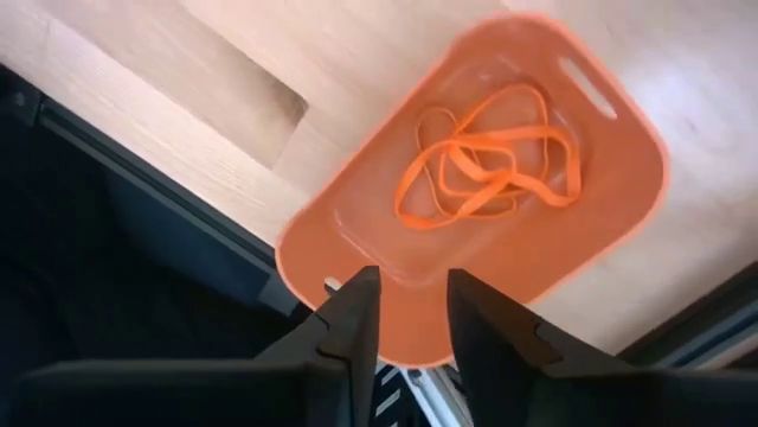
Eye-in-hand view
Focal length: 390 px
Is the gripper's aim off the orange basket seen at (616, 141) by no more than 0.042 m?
No.
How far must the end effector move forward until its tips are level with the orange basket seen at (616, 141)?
Roughly 0.062 m.
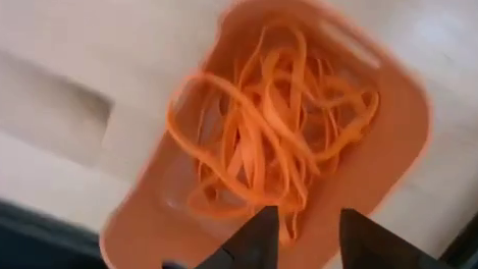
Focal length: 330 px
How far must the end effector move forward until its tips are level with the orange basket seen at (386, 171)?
Roughly 0.048 m.
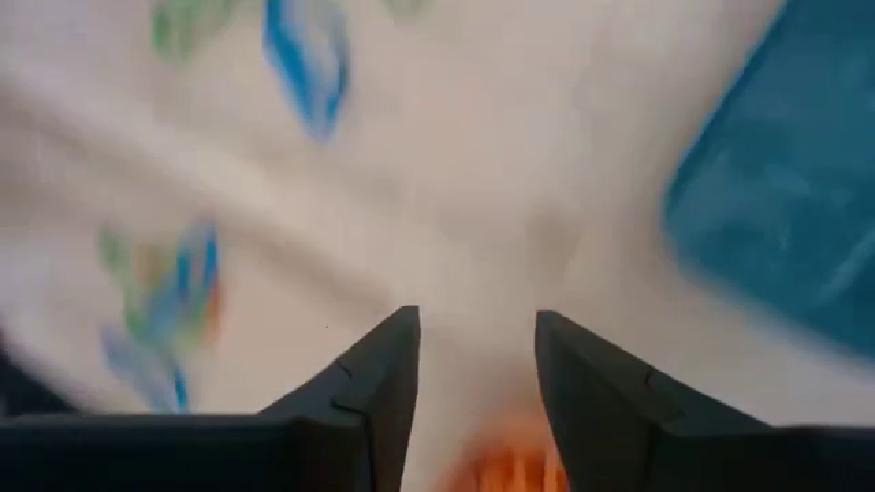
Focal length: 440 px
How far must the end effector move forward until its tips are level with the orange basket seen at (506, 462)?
Roughly 0.076 m.
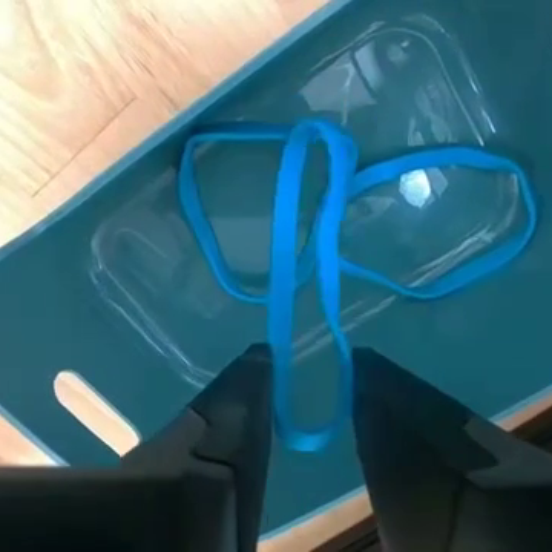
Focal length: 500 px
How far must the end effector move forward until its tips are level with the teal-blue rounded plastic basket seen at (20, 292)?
Roughly 0.016 m.
